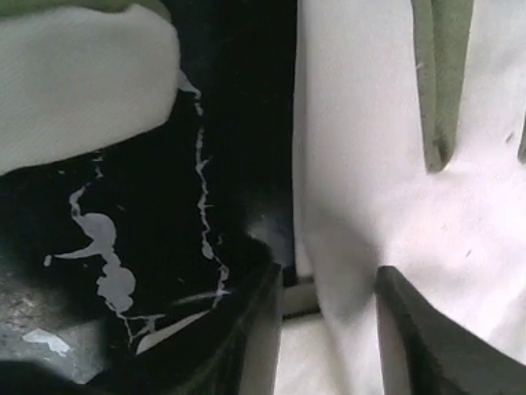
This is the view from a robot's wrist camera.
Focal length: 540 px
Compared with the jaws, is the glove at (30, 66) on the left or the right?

left

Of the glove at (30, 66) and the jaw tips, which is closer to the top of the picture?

the glove at (30, 66)

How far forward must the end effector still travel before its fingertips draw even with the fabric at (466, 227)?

2.1 centimetres

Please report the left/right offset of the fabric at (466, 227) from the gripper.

right: 4.2 centimetres

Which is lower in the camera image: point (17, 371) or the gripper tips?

point (17, 371)

